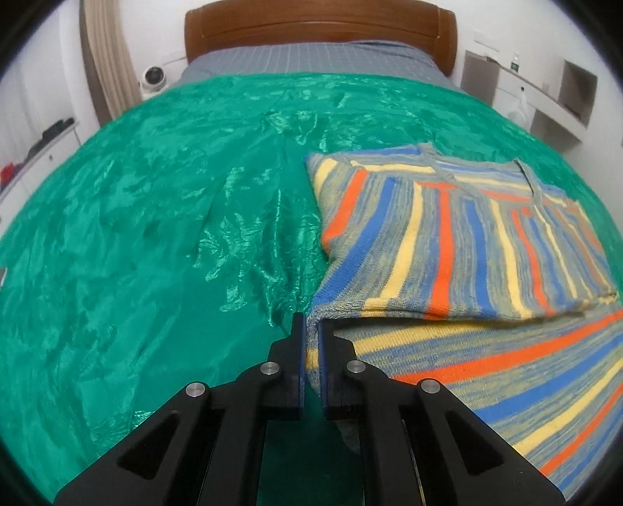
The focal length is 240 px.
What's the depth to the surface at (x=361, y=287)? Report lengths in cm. approximately 10.8 cm
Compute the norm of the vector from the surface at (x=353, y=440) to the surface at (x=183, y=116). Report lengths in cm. approximately 52.0 cm
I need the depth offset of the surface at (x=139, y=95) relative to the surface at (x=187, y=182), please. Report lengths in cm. approximately 102.8 cm
